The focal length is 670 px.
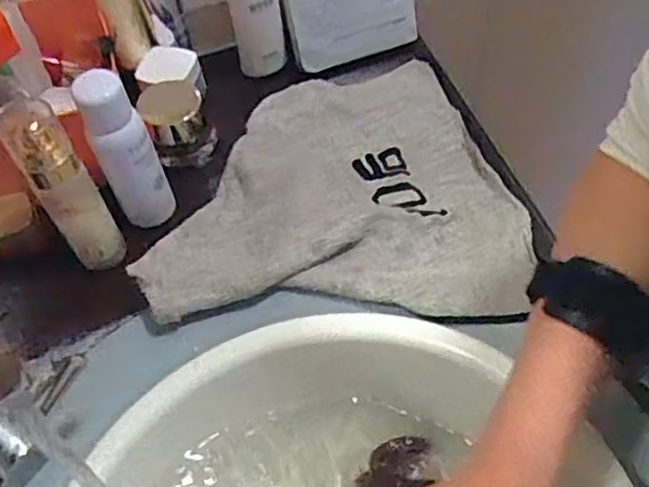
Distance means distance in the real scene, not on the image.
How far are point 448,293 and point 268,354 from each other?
144 mm

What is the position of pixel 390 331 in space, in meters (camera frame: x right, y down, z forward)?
(0.048, 0.065, 0.488)

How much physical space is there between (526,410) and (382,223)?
237 millimetres

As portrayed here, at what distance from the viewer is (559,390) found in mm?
324

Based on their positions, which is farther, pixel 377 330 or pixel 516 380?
pixel 377 330

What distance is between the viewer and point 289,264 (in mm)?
511

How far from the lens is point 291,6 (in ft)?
2.11

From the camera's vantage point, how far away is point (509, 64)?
0.88 metres

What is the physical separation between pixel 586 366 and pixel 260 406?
0.26m

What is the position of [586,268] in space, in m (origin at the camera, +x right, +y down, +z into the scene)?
(0.136, 0.013, 0.343)

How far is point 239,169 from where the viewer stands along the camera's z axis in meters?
0.58

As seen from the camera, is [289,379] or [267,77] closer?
[289,379]

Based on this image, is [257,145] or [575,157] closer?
[257,145]

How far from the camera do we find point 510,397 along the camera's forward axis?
0.34m

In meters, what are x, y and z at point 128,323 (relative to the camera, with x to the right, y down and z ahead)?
(-0.150, 0.062, 0.517)

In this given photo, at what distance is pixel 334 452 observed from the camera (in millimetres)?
507

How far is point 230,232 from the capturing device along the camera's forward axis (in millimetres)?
548

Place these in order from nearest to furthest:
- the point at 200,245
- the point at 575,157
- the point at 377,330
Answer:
the point at 377,330, the point at 200,245, the point at 575,157

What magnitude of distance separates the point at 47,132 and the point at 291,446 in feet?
0.94

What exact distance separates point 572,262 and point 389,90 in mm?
357

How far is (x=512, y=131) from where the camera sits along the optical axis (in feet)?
3.10

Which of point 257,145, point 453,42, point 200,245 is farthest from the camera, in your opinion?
point 453,42

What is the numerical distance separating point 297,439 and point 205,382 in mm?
85
